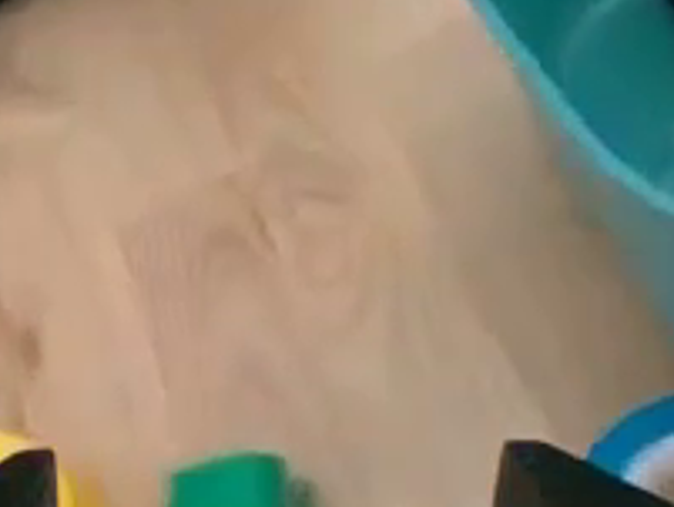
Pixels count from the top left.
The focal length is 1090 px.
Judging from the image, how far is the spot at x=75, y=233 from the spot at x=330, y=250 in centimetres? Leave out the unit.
9.2

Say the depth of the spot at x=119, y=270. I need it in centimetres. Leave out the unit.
34.6

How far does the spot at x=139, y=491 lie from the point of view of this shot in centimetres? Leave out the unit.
30.5

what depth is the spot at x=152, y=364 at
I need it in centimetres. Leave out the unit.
32.5

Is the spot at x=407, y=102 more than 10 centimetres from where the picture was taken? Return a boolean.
true

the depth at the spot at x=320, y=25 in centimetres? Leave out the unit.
36.8

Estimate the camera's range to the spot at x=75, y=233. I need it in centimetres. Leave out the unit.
35.9

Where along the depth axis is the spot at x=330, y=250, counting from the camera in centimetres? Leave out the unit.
32.5

